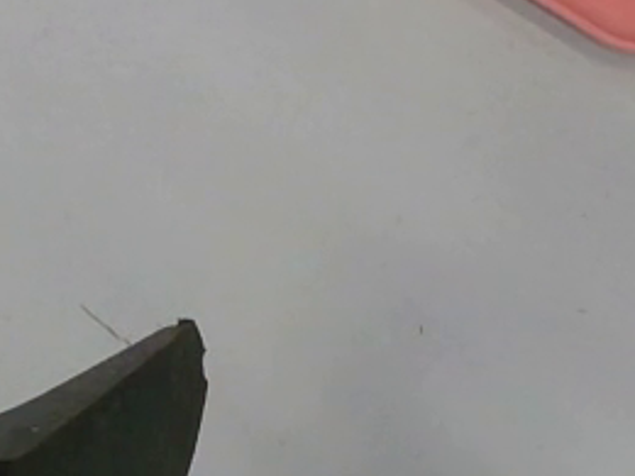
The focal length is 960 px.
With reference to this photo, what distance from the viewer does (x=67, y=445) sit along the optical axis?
11.0cm

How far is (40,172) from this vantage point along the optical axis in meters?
0.388

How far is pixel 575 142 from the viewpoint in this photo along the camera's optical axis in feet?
1.012

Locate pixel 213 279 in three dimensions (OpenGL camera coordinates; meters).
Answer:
(-0.036, -0.015, -0.359)

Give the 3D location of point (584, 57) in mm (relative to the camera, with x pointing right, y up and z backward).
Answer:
(89, 60, -307)

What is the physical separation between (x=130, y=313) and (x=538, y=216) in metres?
0.157

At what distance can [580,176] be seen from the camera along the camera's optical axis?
308mm

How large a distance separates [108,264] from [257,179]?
0.068 meters

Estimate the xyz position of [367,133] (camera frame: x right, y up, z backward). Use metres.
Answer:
(0.018, 0.037, -0.337)

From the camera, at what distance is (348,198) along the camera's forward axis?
0.339 meters

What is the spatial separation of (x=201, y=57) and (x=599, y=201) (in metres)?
0.155

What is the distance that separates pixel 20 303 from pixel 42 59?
3.70 inches

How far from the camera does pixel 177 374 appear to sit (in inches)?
5.71

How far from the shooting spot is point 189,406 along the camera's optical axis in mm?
152

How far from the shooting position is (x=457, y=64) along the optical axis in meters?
0.324

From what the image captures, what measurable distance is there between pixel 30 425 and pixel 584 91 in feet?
0.783

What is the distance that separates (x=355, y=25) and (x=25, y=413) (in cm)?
24.5

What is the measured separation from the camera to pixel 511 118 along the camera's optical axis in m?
0.317
